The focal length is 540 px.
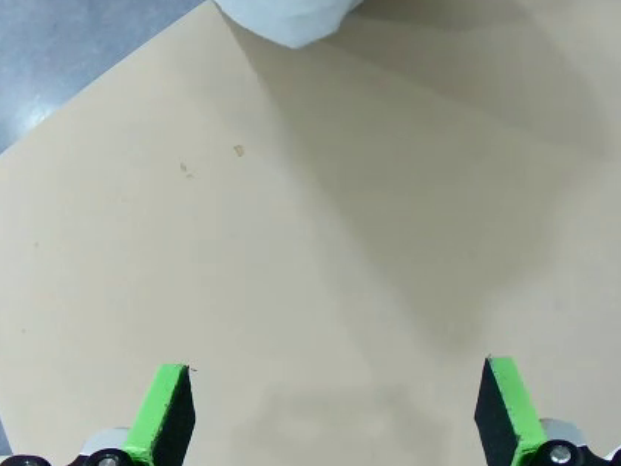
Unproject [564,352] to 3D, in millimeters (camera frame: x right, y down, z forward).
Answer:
(199, 94, 381)

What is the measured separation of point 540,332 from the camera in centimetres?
38.9

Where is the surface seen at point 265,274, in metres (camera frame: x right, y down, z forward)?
(-0.038, 0.035, 0.455)

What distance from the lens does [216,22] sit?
531 mm

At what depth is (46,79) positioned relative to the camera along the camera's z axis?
5.533ft

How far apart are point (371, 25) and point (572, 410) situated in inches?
15.00

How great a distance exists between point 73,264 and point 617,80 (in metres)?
0.551

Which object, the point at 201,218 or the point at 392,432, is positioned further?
the point at 201,218

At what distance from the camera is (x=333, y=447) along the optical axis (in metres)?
0.407

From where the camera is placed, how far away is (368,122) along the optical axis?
1.518 ft

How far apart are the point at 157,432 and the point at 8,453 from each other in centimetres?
174.1

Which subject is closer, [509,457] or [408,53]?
[509,457]

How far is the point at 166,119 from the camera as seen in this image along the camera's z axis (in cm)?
51.8

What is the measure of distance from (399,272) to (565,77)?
8.99 inches

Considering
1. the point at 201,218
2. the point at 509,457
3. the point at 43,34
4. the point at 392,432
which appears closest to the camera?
the point at 509,457

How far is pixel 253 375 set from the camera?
0.436 meters

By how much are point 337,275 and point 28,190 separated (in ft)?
1.191

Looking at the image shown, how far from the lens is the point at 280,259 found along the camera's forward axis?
0.454 metres

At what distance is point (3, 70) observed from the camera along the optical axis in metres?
1.762

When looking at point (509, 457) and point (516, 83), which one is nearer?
point (509, 457)

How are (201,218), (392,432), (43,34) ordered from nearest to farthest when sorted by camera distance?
1. (392,432)
2. (201,218)
3. (43,34)

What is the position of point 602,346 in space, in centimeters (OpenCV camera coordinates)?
(23.1, 9.1, 37.4)

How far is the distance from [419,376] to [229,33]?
37.8cm
